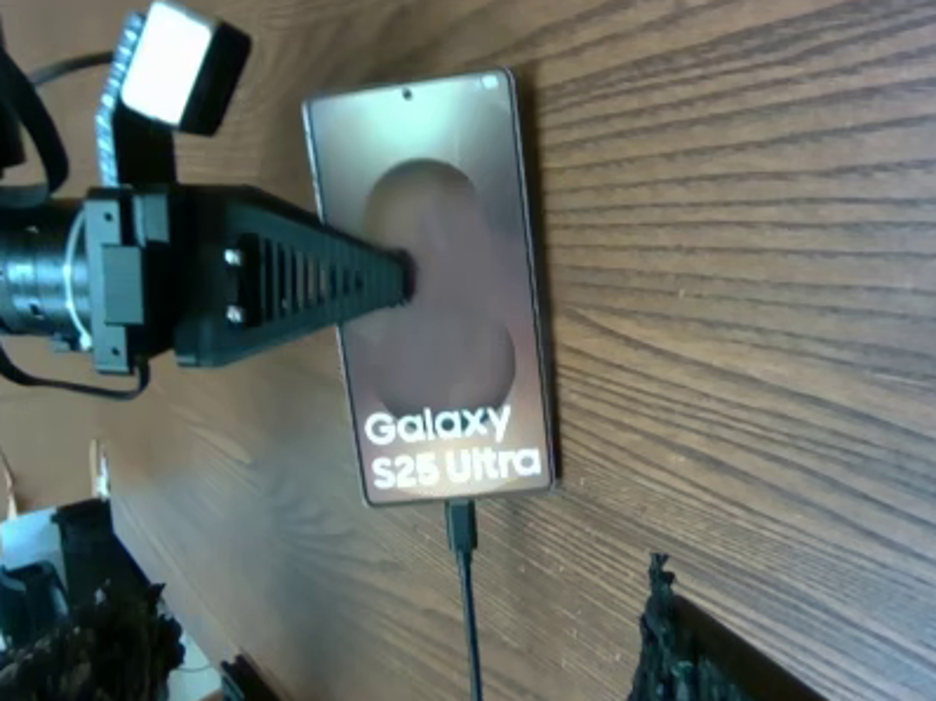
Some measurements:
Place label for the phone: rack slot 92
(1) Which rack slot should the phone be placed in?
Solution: Slot 92
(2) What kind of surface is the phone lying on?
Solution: A brown wood-grain surface
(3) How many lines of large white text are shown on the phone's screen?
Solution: Two
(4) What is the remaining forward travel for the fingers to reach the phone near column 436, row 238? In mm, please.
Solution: 210
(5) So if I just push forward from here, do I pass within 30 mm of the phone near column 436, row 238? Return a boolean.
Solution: true
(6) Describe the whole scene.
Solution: A phone with its screen lit, reading Galaxy S25 Ultra, lies on a brown wood-grain surface with a black cable plugged into its bottom edge. A black, tapered robotic tool reaches in from the left, its tip over the screen. Dark, rough-edged shapes appear along the bottom of the view.
